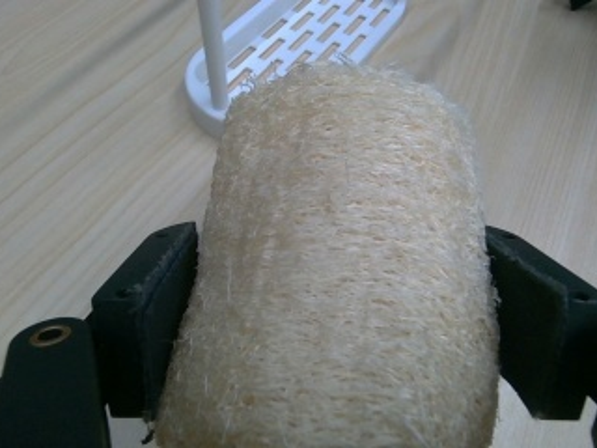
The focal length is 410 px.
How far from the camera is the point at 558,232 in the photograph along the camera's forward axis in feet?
0.60

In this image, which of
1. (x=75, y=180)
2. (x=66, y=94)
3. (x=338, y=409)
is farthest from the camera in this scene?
(x=66, y=94)

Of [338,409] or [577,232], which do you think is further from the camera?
[577,232]

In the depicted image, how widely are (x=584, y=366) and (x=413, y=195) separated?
40 millimetres

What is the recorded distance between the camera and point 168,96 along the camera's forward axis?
208mm

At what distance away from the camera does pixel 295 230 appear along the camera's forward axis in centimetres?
6.8

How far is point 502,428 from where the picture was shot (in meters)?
0.14

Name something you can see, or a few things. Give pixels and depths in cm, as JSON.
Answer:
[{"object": "rack", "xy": [308, 43], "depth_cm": 23.1}, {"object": "loofah", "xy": [336, 271], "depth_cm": 6.4}]

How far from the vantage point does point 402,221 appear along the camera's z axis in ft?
0.23

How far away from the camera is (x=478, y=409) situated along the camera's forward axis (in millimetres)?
64

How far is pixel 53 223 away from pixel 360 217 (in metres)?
0.15

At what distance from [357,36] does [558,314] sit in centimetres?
21.1

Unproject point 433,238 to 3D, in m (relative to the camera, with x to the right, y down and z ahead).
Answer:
(0.023, 0.002, 0.070)

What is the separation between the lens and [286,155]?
0.08 metres

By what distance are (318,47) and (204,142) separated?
0.09 metres

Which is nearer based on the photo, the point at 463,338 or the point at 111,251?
the point at 463,338

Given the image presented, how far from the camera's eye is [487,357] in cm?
6.8

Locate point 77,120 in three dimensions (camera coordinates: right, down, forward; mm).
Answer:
(-109, -51, 196)
